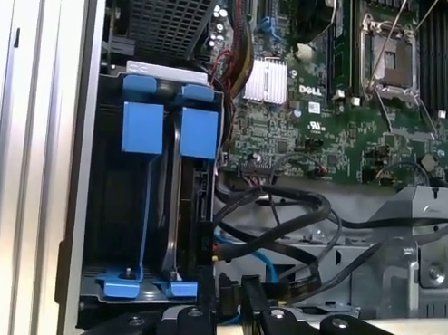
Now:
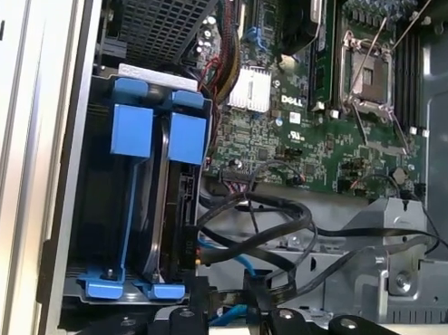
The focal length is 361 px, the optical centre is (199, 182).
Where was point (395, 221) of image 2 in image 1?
[425, 210]
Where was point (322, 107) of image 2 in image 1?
[342, 95]
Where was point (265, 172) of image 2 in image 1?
[285, 165]
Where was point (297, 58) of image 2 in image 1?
[314, 46]
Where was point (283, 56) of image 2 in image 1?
[299, 45]
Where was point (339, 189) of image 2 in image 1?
[364, 179]
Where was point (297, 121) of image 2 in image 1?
[317, 111]
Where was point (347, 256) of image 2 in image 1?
[374, 248]
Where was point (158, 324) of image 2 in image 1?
[166, 324]
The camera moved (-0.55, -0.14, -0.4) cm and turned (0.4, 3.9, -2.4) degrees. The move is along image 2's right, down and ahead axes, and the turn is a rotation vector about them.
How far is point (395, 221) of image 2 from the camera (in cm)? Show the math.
Same point in image 1: (425, 210)
Lens distortion: small
Without the rotation = (425, 210) rotated by (-0.4, -3.9, 2.4) degrees = (391, 220)
Disparity in x = 391 - 395 = -4 px, too small to triangulate
Depth ≈ 31.0 cm
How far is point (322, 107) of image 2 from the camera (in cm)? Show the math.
Same point in image 1: (342, 95)
Lens distortion: small
Without the rotation = (342, 95) rotated by (-0.4, -3.9, 2.4) degrees = (317, 105)
Disparity in x = 317 - 322 = -5 px, too small to triangulate
Depth ≈ 36.8 cm
